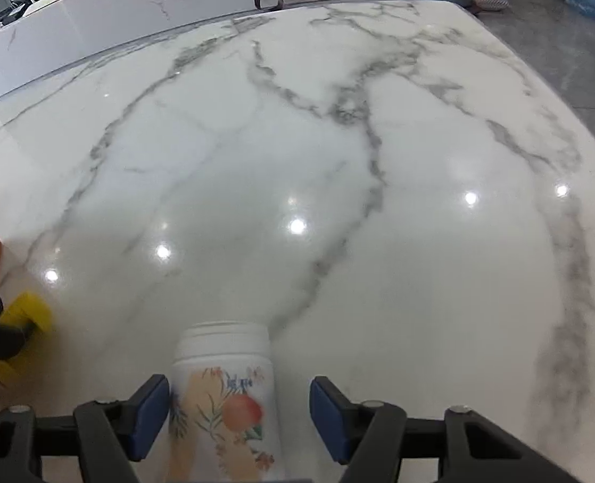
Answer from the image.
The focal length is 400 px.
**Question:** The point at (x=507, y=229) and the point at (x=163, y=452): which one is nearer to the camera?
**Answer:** The nearer to the camera, of the point at (x=507, y=229) and the point at (x=163, y=452), is the point at (x=163, y=452).

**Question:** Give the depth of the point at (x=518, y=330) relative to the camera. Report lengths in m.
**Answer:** The distance from the camera to the point at (x=518, y=330) is 0.171m.

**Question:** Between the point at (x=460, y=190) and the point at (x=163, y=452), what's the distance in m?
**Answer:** Taking depth into account, the point at (x=460, y=190) and the point at (x=163, y=452) are 0.212m apart.

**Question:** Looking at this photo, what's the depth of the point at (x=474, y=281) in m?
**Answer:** The point at (x=474, y=281) appears at a camera distance of 0.189m.

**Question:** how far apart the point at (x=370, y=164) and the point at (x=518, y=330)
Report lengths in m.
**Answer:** The distance of the point at (x=370, y=164) from the point at (x=518, y=330) is about 0.130m.

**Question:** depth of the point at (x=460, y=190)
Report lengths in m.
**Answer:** The range from the camera to the point at (x=460, y=190) is 0.226m.

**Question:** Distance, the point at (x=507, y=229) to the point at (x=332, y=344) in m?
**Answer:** The direct distance between the point at (x=507, y=229) and the point at (x=332, y=344) works out to 0.122m.

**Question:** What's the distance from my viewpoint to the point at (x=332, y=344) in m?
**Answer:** The depth of the point at (x=332, y=344) is 0.177m.

